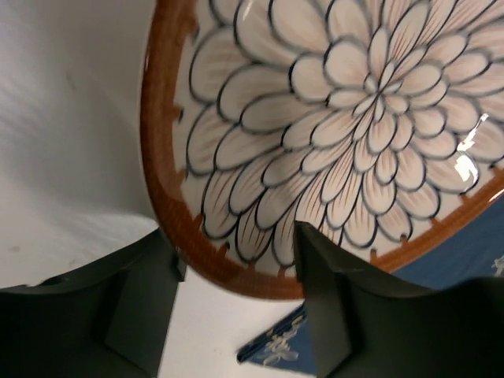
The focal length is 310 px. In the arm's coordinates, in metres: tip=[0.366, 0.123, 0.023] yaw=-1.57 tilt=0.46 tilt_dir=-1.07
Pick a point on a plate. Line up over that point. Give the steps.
Plate: at (347, 117)
Where the gripper would land: (239, 226)
Error right in the image ~ 0.053 m
Error up in the image ~ 0.047 m
Image right, in the arm's axes = (cos(yaw), sin(yaw)) = (cos(-1.57), sin(-1.57)) = (0.001, -1.000)
Image up, in the arm's axes = (-sin(yaw), cos(yaw)) = (1.000, 0.001)
Move = error right * image right + error up * image up = 0.053 * (0.001, -1.000) + 0.047 * (1.000, 0.001) = (0.047, -0.053) m
Target = tip + move = (0.366, 0.123) + (0.047, -0.053) = (0.413, 0.070) m
Distance to move = sqrt(0.047**2 + (-0.053)**2) = 0.071 m
Lined up before moving (within 0.02 m)? 0.071 >= 0.02, so no
